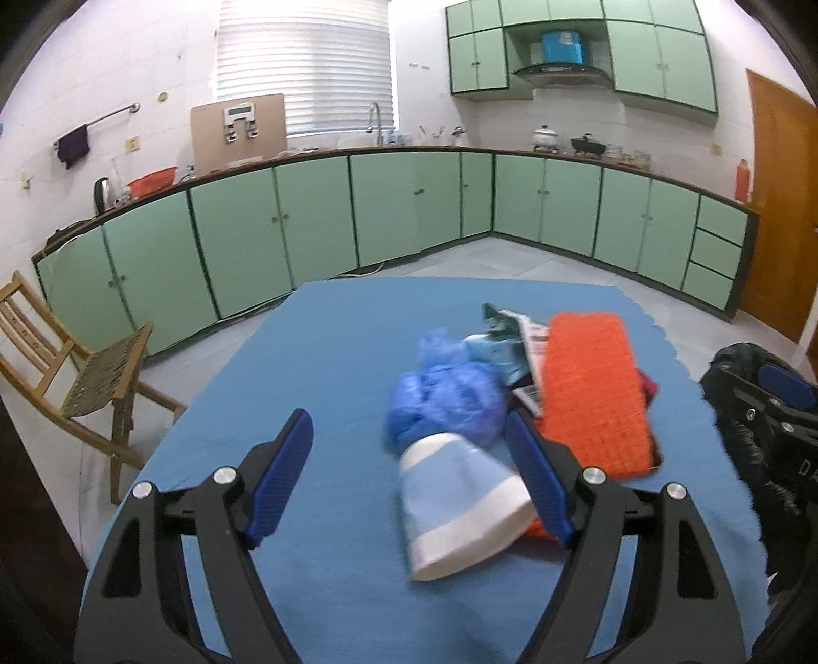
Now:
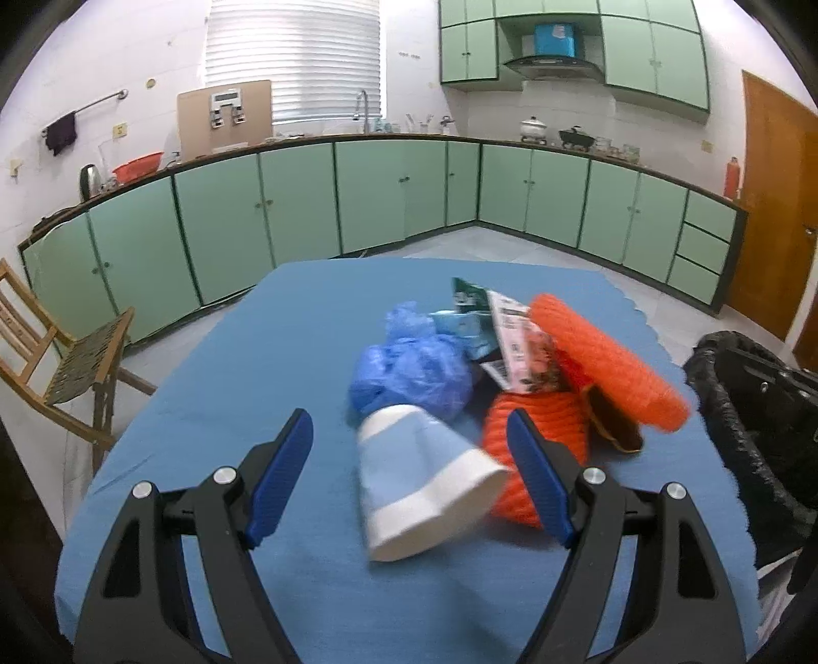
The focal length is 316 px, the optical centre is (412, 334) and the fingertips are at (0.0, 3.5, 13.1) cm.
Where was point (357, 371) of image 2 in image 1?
[393, 398]
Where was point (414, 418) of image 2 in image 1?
[455, 446]
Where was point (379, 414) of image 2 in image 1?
[420, 443]
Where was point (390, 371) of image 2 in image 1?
[427, 398]
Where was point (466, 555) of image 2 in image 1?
[501, 574]
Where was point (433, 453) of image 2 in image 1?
[475, 481]
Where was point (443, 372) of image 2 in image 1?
[480, 399]
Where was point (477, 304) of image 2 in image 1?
[507, 329]
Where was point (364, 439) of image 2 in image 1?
[407, 467]
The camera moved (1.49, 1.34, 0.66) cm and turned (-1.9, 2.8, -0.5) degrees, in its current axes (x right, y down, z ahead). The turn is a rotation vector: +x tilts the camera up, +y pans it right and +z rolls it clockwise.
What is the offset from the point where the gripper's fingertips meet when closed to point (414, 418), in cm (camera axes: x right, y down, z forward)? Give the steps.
In image 1: (455, 446)
Lens distortion: too large to triangulate
Depth ≈ 17.3 cm
Right of the camera = (x − centre x) × depth / focal length = (414 − 412) × 17.3 / 316 = 0.1 cm
Down from the camera = (y − centre y) × depth / focal length = (418 − 334) × 17.3 / 316 = 4.6 cm
Offset = (right, down, depth) − fingertips = (0.1, 4.6, 17.3) − (0.0, 3.5, 13.1) = (0.1, 1.1, 4.2) cm
Between the fingers? no
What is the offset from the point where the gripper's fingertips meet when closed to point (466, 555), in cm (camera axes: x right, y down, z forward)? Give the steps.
In image 1: (501, 574)
Lens distortion: too large to triangulate
Depth ≈ 14.9 cm
Right of the camera ≈ 3.1 cm
Down from the camera ≈ 12.9 cm
Offset = (right, down, depth) − fingertips = (3.1, 12.9, 14.9) − (0.0, 3.5, 13.1) = (3.1, 9.4, 1.8) cm
Between the fingers? no
